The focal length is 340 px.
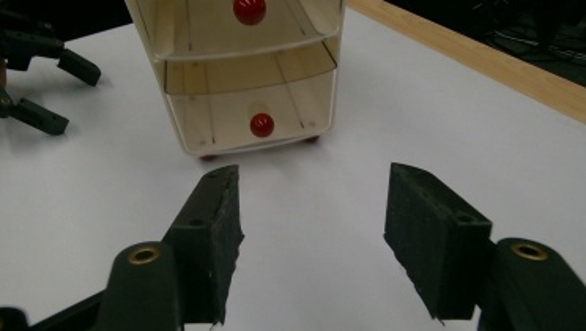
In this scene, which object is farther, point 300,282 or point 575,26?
point 575,26

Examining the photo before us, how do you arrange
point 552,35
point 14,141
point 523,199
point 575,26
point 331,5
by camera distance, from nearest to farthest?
point 331,5 < point 523,199 < point 14,141 < point 552,35 < point 575,26

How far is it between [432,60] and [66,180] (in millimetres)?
392

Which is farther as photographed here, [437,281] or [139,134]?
[139,134]

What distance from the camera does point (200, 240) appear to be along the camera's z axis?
0.07 meters

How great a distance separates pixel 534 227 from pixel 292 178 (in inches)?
7.15

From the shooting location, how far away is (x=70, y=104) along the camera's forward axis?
34.9cm

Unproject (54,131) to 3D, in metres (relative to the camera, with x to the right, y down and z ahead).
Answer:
(-0.221, -0.031, 0.309)

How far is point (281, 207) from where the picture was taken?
26.3 centimetres

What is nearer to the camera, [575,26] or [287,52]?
[287,52]

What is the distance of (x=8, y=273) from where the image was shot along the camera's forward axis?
22.7 cm

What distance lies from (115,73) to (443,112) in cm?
35.7

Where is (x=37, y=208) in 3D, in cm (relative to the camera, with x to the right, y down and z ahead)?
(-20.2, 3.4, 26.2)

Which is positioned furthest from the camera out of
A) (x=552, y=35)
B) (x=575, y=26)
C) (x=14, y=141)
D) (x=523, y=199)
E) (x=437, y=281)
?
(x=575, y=26)

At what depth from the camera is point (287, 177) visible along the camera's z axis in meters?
0.28

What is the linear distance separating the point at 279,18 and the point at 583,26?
2305 mm

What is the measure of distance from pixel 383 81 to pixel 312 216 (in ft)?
0.63

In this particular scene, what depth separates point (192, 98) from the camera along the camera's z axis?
9.25 inches

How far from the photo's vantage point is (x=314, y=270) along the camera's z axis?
229mm

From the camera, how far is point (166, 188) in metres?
0.28

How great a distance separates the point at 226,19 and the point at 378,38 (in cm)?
27.8

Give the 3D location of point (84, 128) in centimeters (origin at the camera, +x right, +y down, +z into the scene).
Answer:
(-20.2, -3.6, 32.4)

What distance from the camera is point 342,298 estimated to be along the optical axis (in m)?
0.22
